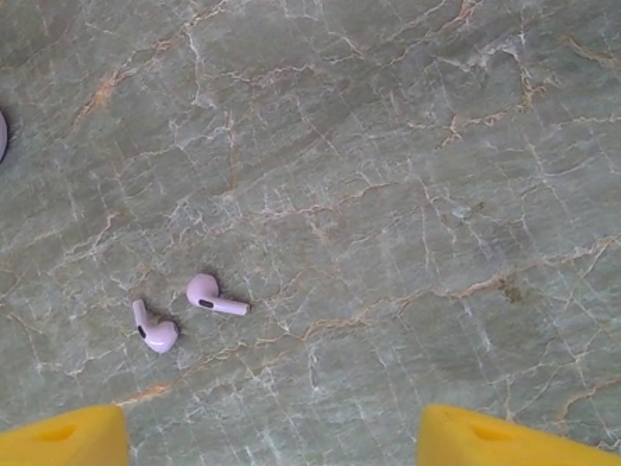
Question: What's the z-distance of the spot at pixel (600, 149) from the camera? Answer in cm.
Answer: 22.2 cm

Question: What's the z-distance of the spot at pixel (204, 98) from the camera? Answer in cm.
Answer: 28.0 cm

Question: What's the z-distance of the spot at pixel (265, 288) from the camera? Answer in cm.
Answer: 26.6 cm

